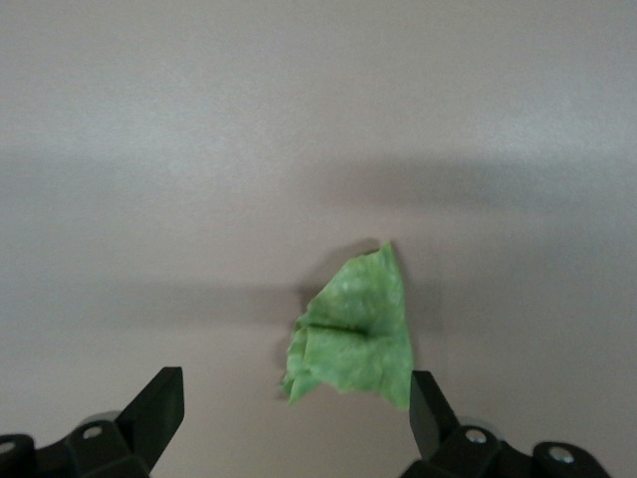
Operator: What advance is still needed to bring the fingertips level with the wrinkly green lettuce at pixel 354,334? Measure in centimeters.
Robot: 9.5 centimeters
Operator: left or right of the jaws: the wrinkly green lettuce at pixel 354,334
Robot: Right
